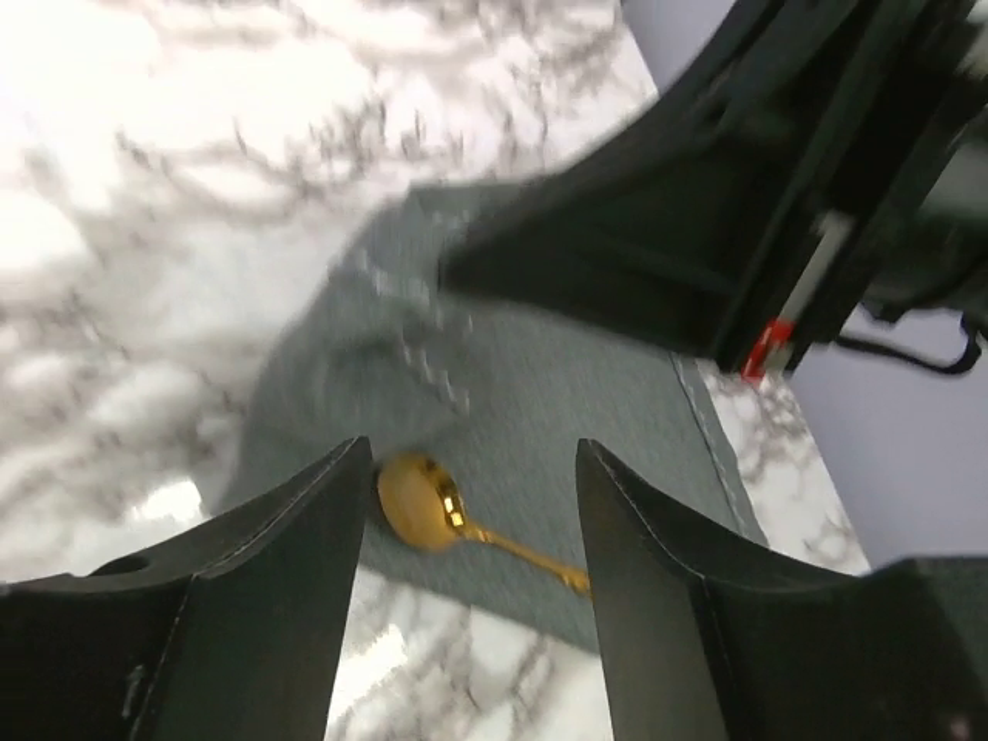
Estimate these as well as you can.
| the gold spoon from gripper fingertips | 5.6 in |
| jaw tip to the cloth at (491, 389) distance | 8.1 in |
